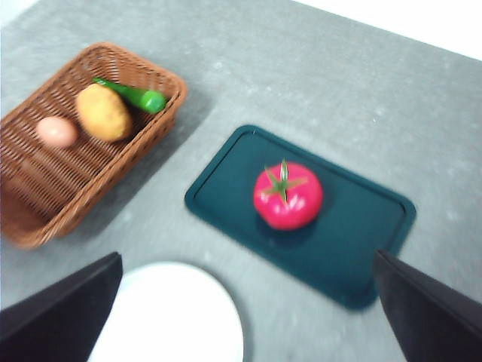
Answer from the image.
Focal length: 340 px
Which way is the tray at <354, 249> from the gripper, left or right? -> right
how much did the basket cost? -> can't tell what it cost from the photo.
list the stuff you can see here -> tomato, dark green tray, brown basket, egg, yellow potato-like item, green vegetable-like item, white plate, gripper fingers
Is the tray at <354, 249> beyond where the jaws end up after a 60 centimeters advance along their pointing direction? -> no
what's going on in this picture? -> a gray tabletop holds a dark green tray with a red tomato on it, a brown woven basket with an egg and other food-like items, and a white plate, with dark gripper fingers at the bottom edges.
